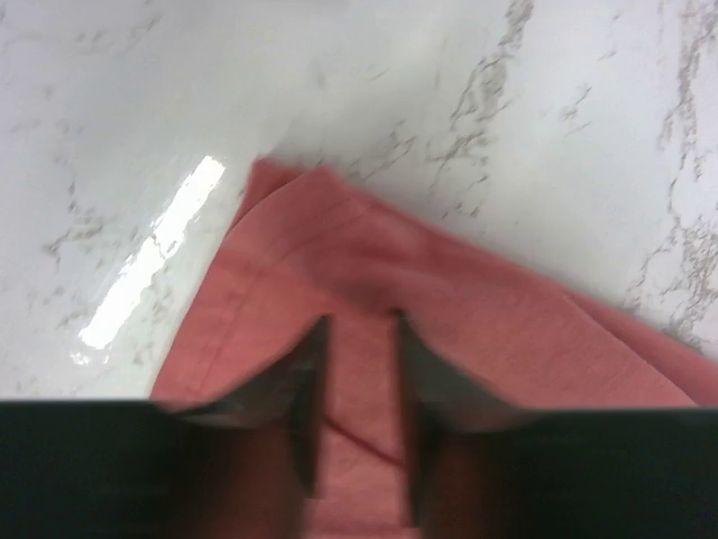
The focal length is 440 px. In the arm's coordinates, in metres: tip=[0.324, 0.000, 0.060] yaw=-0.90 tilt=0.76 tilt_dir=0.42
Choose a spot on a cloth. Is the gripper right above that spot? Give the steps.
Cloth: pixel (312, 247)
Going straight down, the gripper lands at: (338, 299)
Error right in the picture ≈ -0.011 m
Error up in the picture ≈ 0.023 m
Picture right, in the arm's axes = (cos(yaw), sin(yaw)) = (cos(-0.90), sin(-0.90)) = (0.622, -0.783)
Picture up, in the arm's axes = (-sin(yaw), cos(yaw)) = (0.783, 0.622)
Move = error right · picture right + error up · picture up = -0.011 · (0.622, -0.783) + 0.023 · (0.783, 0.622) = (0.011, 0.023) m
Target = tip + move = (0.324, 0.000) + (0.011, 0.023) = (0.335, 0.023) m
Length of the move = √(0.011² + 0.023²) = 0.025 m
Lined up (within 0.02 m)? 0.025 ≥ 0.02, so no
